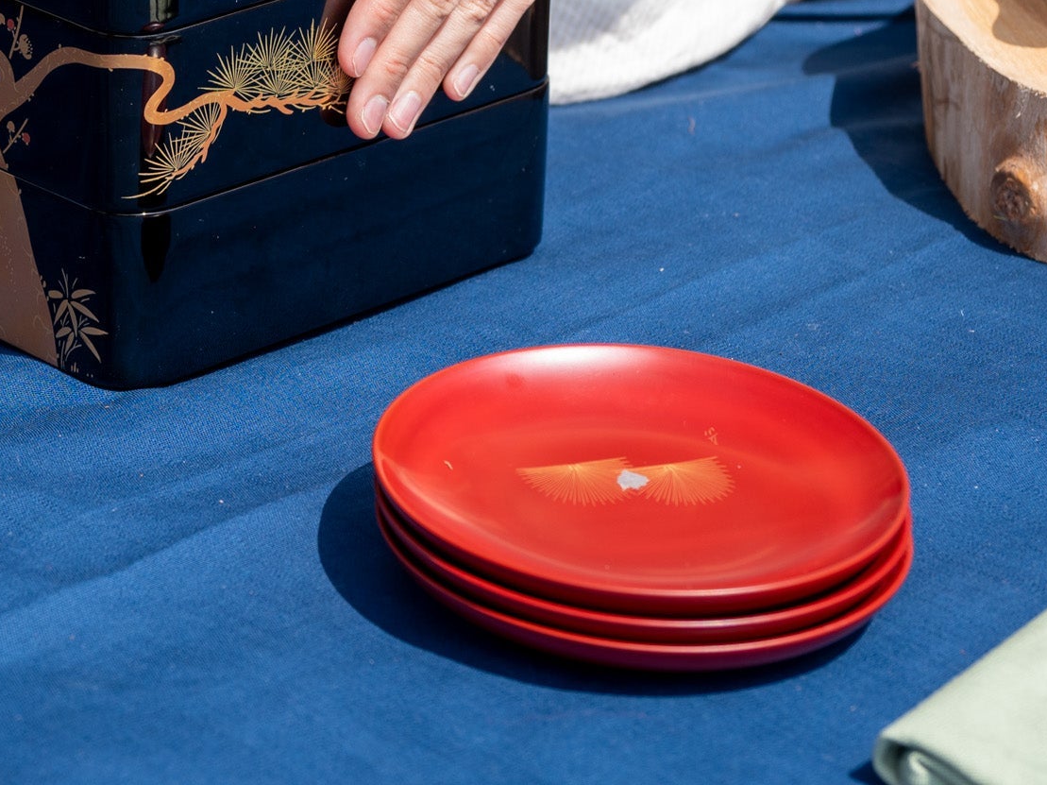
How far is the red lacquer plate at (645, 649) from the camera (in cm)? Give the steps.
Opposite edges: (407, 570), (905, 579)
True size ≈ 13.4 cm
Size in the image = √((905 - 407)² + (579 - 570)²) = 498 px
Focal length ≈ 4180 px
Distance = focal length · true size / size in the image = 4180 · 13.4 / 498 = 112.5 cm
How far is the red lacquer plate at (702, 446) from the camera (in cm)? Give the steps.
Opposite edges: (373, 449), (907, 503)
True size ≈ 15.2 cm
Size in the image = √((907 - 373)² + (503 - 449)²) = 537 px
Distance = focal length · true size / size in the image = 4180 · 15.2 / 537 = 118.3 cm
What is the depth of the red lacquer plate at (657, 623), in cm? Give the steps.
Opposite edges: (390, 546), (907, 573)
True size ≈ 14.0 cm
Size in the image = √((907 - 390)² + (573 - 546)²) = 518 px
Distance = focal length · true size / size in the image = 4180 · 14.0 / 518 = 113.0 cm
